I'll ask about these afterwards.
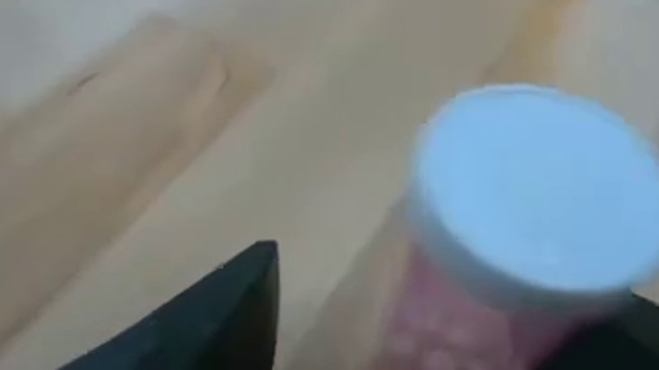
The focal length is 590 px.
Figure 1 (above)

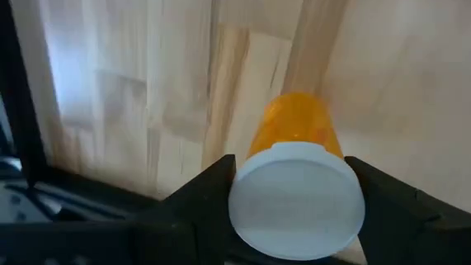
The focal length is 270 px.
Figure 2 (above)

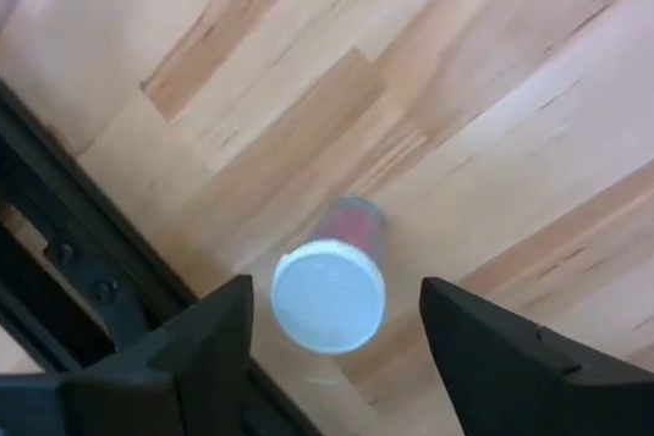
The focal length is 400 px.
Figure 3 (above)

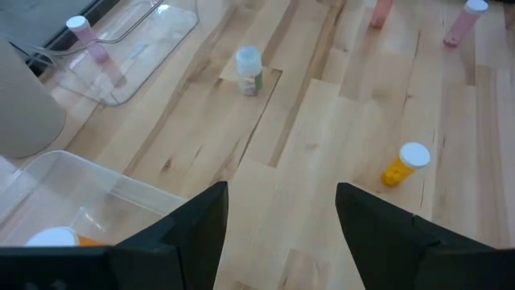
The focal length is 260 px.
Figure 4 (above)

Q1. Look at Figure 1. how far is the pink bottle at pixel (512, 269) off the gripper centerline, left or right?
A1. For the pink bottle at pixel (512, 269): 0.007 m to the right.

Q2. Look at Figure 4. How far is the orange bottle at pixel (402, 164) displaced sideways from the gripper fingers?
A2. For the orange bottle at pixel (402, 164): 0.131 m to the right.

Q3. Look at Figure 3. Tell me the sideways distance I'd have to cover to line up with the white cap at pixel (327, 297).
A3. Probably 0.005 m to the left.

